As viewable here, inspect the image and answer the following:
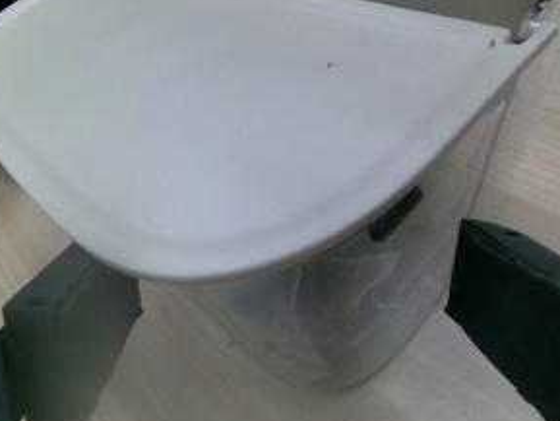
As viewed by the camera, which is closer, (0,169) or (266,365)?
(266,365)

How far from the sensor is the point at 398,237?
0.109 m

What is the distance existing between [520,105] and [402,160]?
0.199 m

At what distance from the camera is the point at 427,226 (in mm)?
121

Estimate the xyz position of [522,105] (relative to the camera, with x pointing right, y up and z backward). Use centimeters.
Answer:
(13.5, 5.8, -24.2)

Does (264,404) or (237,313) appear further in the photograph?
(264,404)

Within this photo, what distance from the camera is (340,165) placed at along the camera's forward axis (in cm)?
8.7

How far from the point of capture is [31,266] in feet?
0.778

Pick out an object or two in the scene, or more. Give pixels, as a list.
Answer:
- clear container (332, 315)

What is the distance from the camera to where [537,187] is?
0.209m

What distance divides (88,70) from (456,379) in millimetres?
171

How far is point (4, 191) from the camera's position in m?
0.284

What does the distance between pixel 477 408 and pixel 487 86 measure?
0.401 ft

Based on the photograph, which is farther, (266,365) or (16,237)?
(16,237)

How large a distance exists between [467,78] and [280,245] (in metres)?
0.055

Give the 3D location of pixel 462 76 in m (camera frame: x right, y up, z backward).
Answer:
(0.040, 0.029, -0.094)

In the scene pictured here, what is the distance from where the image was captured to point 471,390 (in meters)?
0.160

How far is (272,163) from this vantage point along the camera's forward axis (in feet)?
0.302
